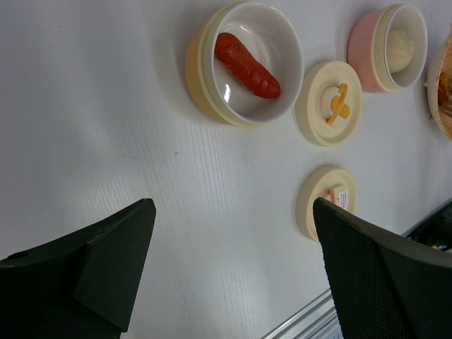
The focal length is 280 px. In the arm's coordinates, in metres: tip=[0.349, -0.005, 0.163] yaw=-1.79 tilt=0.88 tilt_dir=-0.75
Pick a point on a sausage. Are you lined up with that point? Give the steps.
Sausage: at (233, 54)
Spot straight below the gripper: (156, 171)
Gap right in the image ≈ 0.058 m
Gap up in the image ≈ 0.106 m
Image right, in the arm's axes = (cos(yaw), sin(yaw)) = (cos(-1.79), sin(-1.79)) = (-0.217, -0.976)
Image up, in the arm's axes = (-sin(yaw), cos(yaw)) = (0.976, -0.217)
Move = gap right × image right + gap up × image up = 0.058 × (-0.217, -0.976) + 0.106 × (0.976, -0.217) = (0.091, -0.080) m
Goal = tip + move = (0.349, -0.005) + (0.091, -0.080) = (0.440, -0.085) m
Length of the move = √(0.091² + (-0.080)²) = 0.121 m
Lined up (within 0.02 m)? 0.121 ≥ 0.02, so no
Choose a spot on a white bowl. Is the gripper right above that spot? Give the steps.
White bowl: at (258, 24)
Spot straight below the gripper: (156, 171)
Gap right in the image ≈ 0.101 m
Gap up in the image ≈ 0.145 m
Image right, in the arm's axes = (cos(yaw), sin(yaw)) = (cos(-1.79), sin(-1.79)) = (-0.217, -0.976)
Image up, in the arm's axes = (-sin(yaw), cos(yaw)) = (0.976, -0.217)
Move = gap right × image right + gap up × image up = 0.101 × (-0.217, -0.976) + 0.145 × (0.976, -0.217) = (0.120, -0.130) m
Goal = tip + move = (0.349, -0.005) + (0.120, -0.130) = (0.469, -0.135) m
Length of the move = √(0.120² + (-0.130)²) = 0.177 m
Lined up (within 0.02 m)? 0.177 ≥ 0.02, so no
